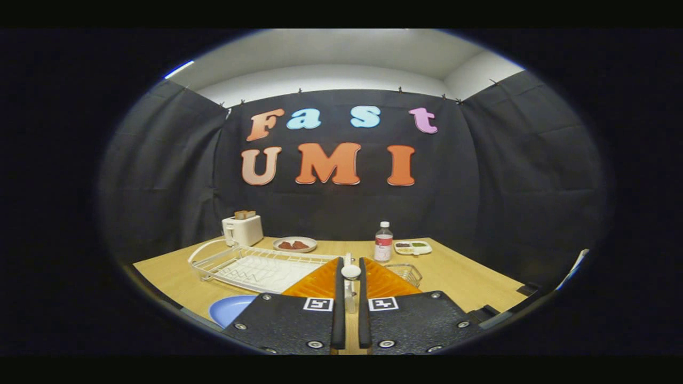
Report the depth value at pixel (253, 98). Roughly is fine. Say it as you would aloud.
nine hundred twenty-three millimetres
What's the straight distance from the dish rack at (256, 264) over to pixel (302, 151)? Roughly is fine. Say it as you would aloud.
six hundred sixty-eight millimetres
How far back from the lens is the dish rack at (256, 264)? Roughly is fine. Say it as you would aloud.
five hundred twenty-four millimetres
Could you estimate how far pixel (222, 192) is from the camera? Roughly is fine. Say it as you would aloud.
eight hundred eighty-four millimetres
